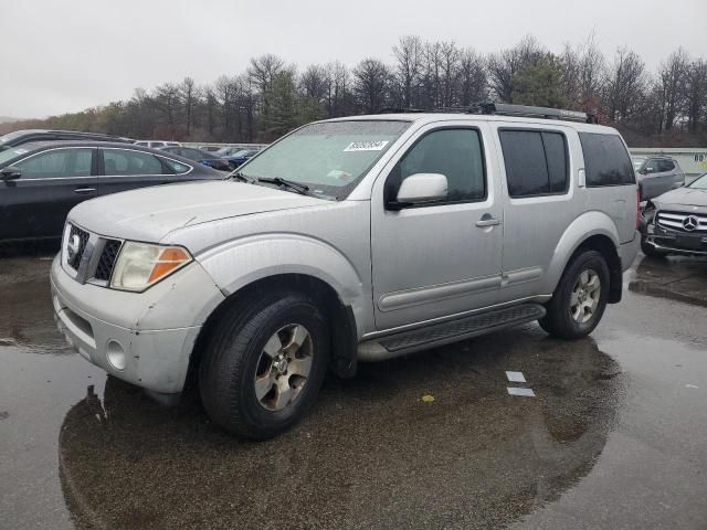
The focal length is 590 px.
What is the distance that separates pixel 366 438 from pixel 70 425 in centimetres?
168

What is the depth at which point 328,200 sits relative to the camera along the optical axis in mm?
3500

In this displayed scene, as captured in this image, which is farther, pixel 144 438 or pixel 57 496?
pixel 144 438

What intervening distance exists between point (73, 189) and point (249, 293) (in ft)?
19.0

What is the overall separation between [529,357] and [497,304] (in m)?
0.71

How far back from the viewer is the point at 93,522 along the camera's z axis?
2.55 meters

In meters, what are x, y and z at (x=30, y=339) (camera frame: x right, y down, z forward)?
(-2.60, 0.60, 4.78)

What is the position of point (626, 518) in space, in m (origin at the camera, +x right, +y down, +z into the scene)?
(1.24, 1.15, 2.70)

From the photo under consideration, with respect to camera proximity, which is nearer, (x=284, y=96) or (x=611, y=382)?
(x=611, y=382)

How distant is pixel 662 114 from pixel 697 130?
5.30m

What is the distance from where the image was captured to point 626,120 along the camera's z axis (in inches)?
2630

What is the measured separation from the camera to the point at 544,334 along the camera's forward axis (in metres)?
5.50

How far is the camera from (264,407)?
321cm

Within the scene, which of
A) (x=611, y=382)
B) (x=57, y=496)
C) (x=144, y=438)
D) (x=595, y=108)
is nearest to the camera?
(x=57, y=496)

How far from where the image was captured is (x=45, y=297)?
6082 mm

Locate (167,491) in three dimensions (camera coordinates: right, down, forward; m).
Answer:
(-0.88, 1.07, 2.81)

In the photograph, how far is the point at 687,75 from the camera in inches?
2569

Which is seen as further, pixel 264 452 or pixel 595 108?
pixel 595 108

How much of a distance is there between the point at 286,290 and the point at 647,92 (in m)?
74.7

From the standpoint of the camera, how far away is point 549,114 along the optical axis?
16.8ft

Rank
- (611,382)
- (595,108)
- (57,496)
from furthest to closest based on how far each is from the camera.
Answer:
(595,108)
(611,382)
(57,496)

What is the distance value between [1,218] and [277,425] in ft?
19.5

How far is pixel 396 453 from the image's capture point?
3234 millimetres
